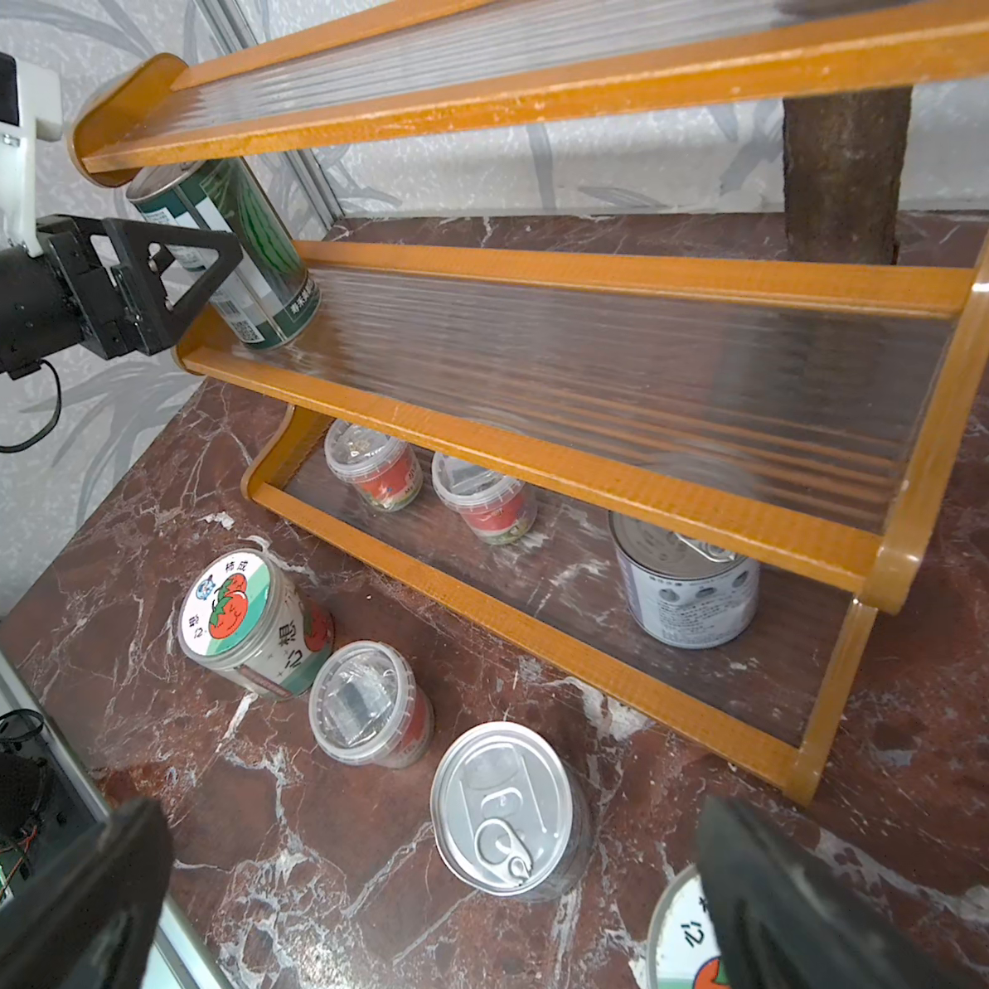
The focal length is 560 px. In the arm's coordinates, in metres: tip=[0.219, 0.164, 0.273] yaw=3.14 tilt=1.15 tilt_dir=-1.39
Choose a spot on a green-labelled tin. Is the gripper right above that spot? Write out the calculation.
Green-labelled tin: at (269, 258)
Going straight down, the gripper lands at: (634, 916)
Offset right in the picture ~ -0.148 m
Offset up in the picture ~ 0.344 m
Picture right, in the arm's axes = (cos(yaw), sin(yaw)) = (cos(3.14), sin(3.14)) = (-1.000, 0.002)
Picture up, in the arm's axes = (-sin(yaw), cos(yaw)) = (-0.002, -1.000)
Move = offset right * picture right + offset up * picture up = -0.148 * (-1.000, 0.002) + 0.344 * (-0.002, -1.000) = (0.147, -0.344) m
Goal = tip + move = (0.219, 0.164) + (0.147, -0.344) = (0.366, -0.180) m
Length of the move = sqrt(0.147**2 + (-0.344)**2) = 0.374 m
Lined up (within 0.02 m)? 0.374 >= 0.02, so no
